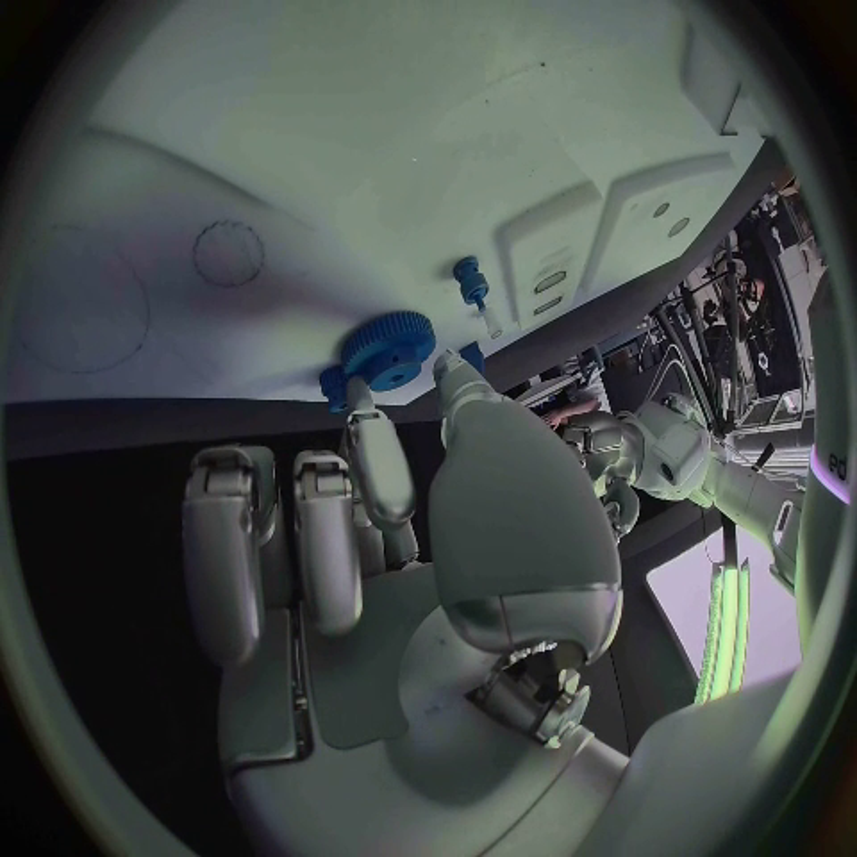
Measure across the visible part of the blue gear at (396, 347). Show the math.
Real span: about 5.6 cm
Edges: (344, 374), (432, 330)
Apparent span = sqrt((432 - 344)^2 + (374 - 330)^2) = 98 px
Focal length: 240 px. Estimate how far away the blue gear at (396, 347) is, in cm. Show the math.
Distance from the camera = focal length * real span / apparent span = 240 * 5.6 / 98 = 13.7 cm
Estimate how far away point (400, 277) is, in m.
0.102
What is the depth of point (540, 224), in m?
0.085
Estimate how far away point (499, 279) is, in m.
0.129
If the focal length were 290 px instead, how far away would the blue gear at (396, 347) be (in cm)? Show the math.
Distance from the camera = focal length * real span / apparent span = 290 * 5.6 / 98 = 16.6 cm
